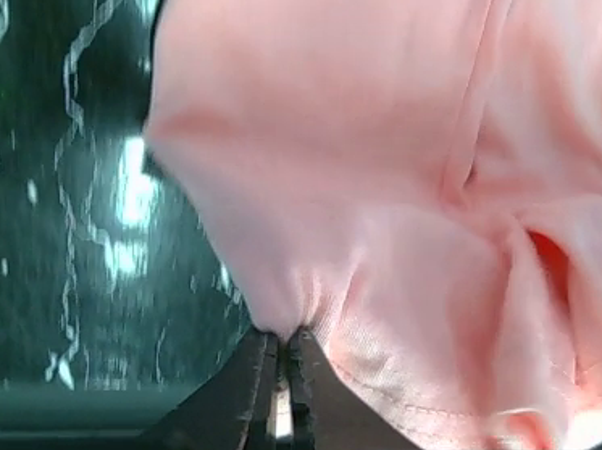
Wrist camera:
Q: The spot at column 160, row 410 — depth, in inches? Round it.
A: 4in
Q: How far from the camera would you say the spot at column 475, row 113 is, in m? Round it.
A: 0.24m
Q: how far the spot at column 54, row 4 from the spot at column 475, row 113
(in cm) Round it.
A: 15cm
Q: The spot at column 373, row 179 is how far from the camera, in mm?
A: 228mm
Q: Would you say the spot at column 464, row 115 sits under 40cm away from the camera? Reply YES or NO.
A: YES
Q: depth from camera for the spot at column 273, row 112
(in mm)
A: 219mm
